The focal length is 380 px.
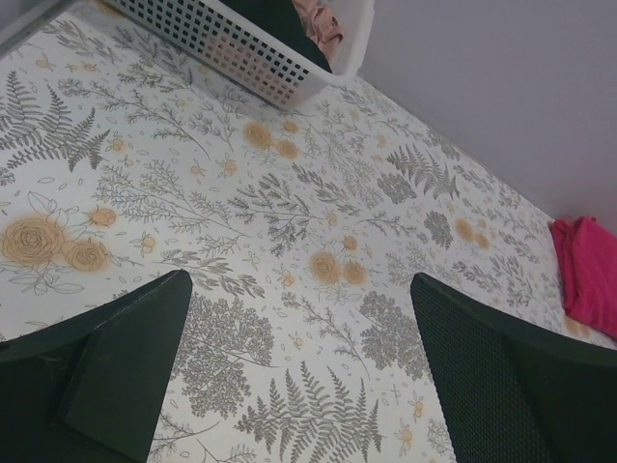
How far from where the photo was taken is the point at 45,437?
0.223 feet

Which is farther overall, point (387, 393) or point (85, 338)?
point (387, 393)

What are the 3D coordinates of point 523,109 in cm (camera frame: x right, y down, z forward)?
(36.5, -20.6, 64.3)

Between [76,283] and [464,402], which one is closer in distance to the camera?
[464,402]

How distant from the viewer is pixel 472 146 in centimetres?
72.6

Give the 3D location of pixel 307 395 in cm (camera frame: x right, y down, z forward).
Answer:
(-0.1, 15.8, 36.2)

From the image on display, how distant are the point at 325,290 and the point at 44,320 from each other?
0.263m

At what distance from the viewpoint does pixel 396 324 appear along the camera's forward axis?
455mm

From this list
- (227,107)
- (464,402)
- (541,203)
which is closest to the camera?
(464,402)

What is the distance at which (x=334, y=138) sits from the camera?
53.9 cm

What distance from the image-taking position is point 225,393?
326 millimetres

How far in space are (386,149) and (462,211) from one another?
0.165 m

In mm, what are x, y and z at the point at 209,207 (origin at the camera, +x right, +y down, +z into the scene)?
(-104, -25, 393)

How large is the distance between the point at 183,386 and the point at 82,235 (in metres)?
0.155

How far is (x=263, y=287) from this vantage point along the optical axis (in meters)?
0.386

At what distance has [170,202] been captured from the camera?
0.373 m

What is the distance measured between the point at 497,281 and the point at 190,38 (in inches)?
21.66

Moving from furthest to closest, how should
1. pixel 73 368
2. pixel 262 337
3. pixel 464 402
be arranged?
pixel 262 337, pixel 464 402, pixel 73 368

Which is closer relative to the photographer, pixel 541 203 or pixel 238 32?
pixel 238 32

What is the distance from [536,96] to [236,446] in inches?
26.17

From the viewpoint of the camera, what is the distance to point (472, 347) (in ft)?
0.318

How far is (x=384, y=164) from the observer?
570 millimetres

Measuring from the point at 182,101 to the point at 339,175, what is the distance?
0.706 ft
